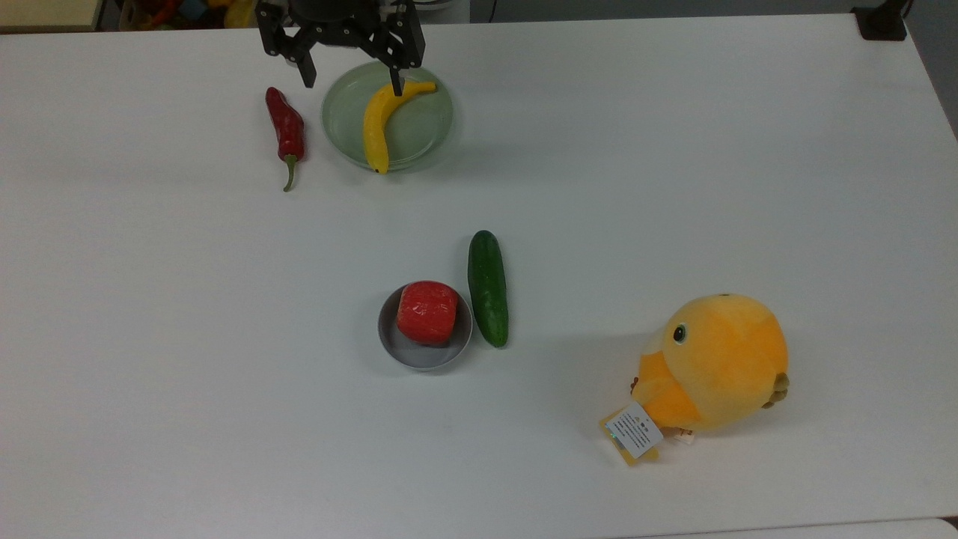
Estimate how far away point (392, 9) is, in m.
0.59
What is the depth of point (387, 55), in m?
0.62
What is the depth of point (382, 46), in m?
0.62
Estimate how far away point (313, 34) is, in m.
0.60
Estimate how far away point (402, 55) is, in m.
0.63
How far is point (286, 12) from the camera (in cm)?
60.4
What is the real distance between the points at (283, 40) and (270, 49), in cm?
1.5
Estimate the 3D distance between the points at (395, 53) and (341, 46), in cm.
5.0
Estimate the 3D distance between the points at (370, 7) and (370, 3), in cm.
0.3
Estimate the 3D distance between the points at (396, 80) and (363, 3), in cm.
9.6
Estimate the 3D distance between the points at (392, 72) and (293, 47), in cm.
9.5
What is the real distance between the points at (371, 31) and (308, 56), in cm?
9.6
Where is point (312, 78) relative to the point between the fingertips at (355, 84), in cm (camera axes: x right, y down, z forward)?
-4.3, -0.5, -0.1
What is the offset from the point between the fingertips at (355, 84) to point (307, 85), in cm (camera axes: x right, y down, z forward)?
-4.7, 0.3, -0.5
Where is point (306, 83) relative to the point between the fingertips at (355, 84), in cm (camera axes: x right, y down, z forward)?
-4.8, 0.2, -0.8
